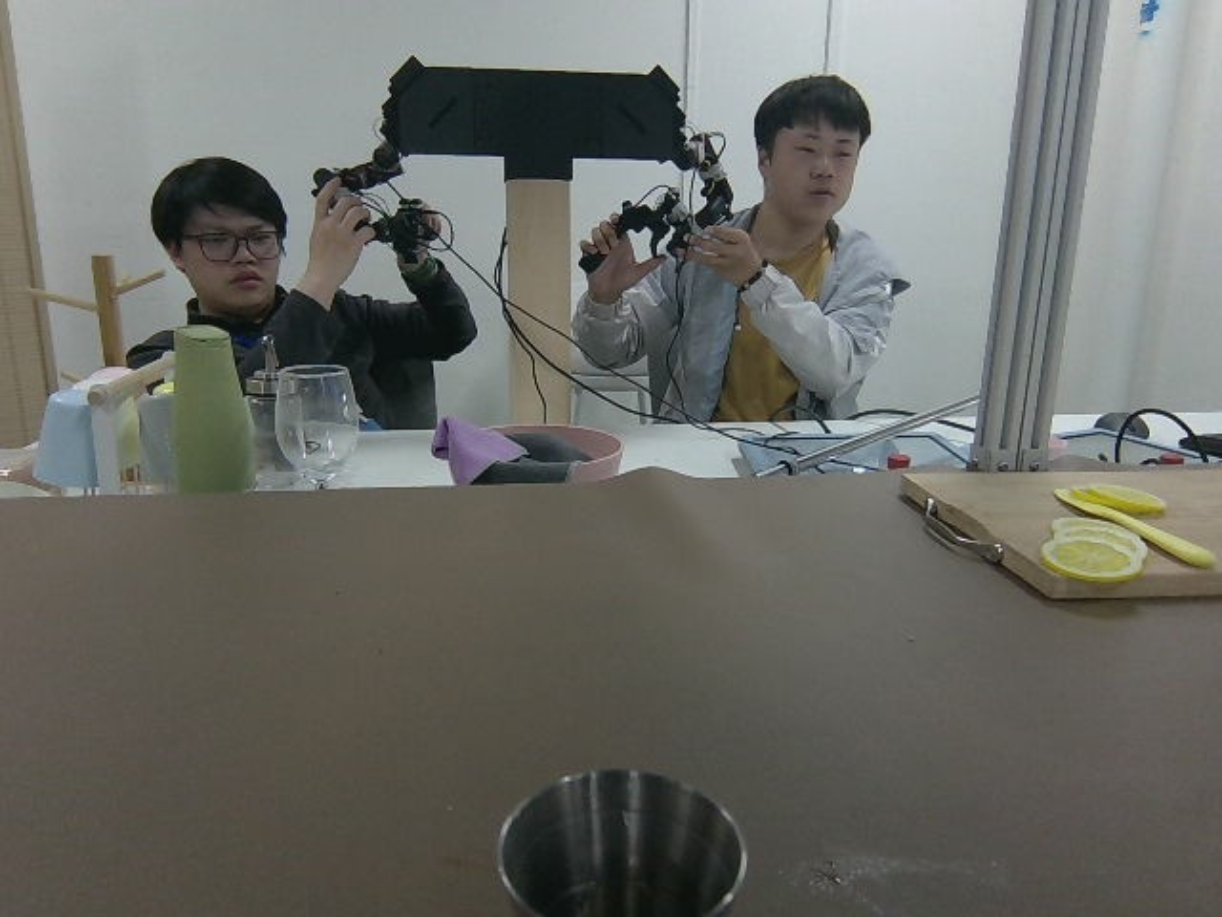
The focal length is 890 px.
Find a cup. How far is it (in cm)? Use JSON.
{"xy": [608, 841], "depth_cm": 19.0}
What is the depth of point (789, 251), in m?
1.668
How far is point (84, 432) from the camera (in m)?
0.846
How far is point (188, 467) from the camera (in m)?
0.806
